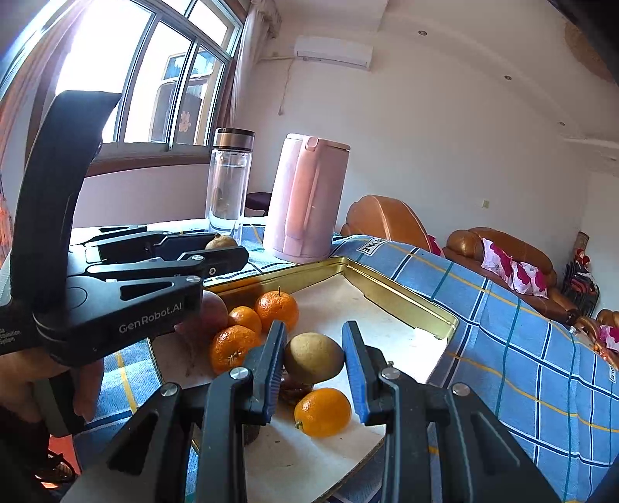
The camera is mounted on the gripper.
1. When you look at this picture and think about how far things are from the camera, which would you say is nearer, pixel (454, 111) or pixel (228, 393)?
Pixel (228, 393)
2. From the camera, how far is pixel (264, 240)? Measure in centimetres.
46 centimetres
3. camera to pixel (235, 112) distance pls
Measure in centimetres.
179 centimetres
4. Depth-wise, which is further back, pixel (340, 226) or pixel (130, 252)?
Pixel (340, 226)
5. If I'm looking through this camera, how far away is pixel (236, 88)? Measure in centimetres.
163 centimetres
